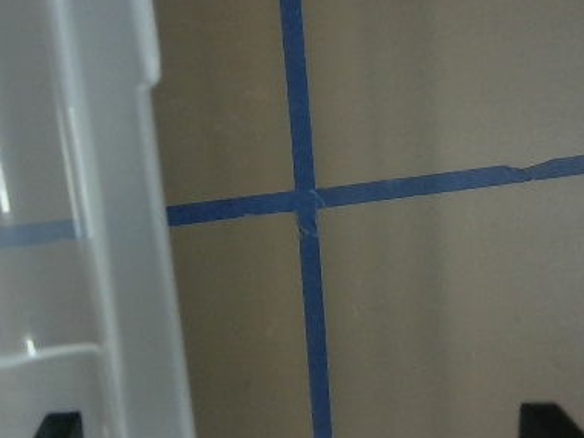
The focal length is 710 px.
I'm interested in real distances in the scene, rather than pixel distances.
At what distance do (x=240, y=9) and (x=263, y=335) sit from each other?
0.511 feet

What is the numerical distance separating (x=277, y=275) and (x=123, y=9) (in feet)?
0.468

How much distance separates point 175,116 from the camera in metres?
0.317

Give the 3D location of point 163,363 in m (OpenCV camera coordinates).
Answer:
(-0.062, 0.070, 0.347)

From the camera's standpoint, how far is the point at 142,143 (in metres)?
0.317

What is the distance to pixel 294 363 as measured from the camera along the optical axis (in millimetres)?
362

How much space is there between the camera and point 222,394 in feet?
1.175

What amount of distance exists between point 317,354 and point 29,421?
0.141m

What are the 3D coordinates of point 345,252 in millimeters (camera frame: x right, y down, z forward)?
(25, 16, 351)

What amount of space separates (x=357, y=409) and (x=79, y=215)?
17.2 cm

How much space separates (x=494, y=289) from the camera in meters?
0.373

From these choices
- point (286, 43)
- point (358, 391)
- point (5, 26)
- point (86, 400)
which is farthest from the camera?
point (358, 391)

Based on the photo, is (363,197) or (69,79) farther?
(363,197)

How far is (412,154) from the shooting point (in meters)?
0.345

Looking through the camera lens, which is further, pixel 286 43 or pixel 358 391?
pixel 358 391

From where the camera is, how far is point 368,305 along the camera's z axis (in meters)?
0.361

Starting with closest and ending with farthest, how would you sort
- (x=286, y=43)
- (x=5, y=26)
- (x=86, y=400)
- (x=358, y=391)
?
(x=5, y=26) → (x=286, y=43) → (x=86, y=400) → (x=358, y=391)

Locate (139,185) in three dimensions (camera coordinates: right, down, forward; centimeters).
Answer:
(-7.0, -1.5, 32.2)

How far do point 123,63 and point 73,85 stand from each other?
0.024m

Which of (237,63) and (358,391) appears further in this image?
(358,391)

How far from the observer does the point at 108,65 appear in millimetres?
305

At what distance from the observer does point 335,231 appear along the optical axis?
0.347 m

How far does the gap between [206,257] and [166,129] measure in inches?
2.50
